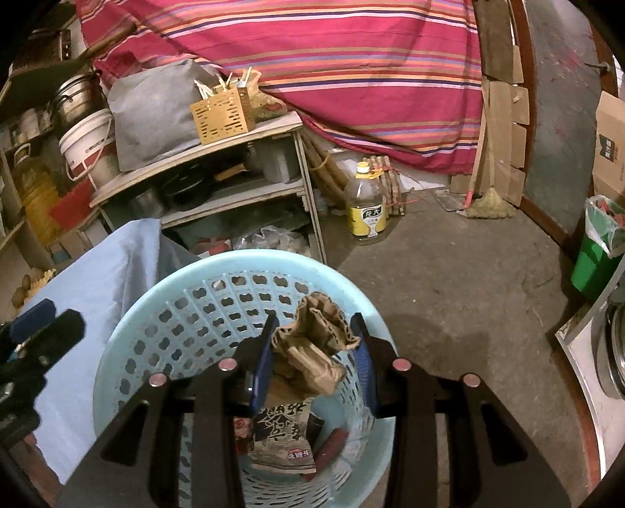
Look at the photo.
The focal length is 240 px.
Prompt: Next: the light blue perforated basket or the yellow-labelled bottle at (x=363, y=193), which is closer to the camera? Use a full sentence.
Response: Between the light blue perforated basket and the yellow-labelled bottle at (x=363, y=193), the one more in the foreground is the light blue perforated basket.

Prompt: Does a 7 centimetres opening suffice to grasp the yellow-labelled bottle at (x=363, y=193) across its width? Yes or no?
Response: No

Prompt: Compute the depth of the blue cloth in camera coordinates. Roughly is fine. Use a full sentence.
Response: The camera is separated from the blue cloth by 28 centimetres.

